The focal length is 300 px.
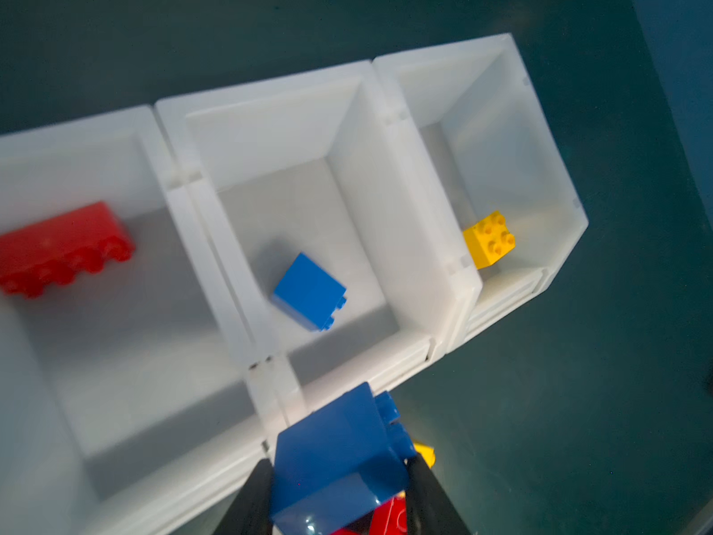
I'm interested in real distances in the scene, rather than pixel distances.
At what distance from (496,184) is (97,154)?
27.0cm

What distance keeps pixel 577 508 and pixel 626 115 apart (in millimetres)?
426

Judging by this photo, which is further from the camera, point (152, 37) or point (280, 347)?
point (152, 37)

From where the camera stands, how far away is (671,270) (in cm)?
38.9

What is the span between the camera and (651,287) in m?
0.37

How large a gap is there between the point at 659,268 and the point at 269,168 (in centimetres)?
45.9

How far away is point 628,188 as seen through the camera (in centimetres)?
38.4

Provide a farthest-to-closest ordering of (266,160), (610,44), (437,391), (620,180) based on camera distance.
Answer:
1. (610,44)
2. (620,180)
3. (437,391)
4. (266,160)

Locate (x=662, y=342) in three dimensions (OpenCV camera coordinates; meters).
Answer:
(0.349, 0.080, 0.361)

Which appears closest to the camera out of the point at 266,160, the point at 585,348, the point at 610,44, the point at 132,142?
the point at 132,142

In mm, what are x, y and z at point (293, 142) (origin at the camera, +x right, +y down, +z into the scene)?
(-43, -77, 202)

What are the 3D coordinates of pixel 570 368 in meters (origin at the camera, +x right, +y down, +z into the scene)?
(0.211, 0.094, 0.305)

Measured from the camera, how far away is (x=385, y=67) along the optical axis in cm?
18.4

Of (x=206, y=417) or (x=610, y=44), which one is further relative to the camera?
(x=610, y=44)

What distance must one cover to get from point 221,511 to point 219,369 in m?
0.08

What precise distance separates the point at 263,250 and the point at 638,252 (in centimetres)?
42.4

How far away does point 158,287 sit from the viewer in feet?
0.61

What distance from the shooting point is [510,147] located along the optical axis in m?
0.24

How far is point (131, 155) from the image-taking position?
141mm

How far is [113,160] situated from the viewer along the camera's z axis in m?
0.14

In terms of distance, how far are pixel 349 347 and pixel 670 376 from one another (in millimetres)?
390

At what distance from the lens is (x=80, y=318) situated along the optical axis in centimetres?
16.9

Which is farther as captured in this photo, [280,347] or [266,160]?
[266,160]
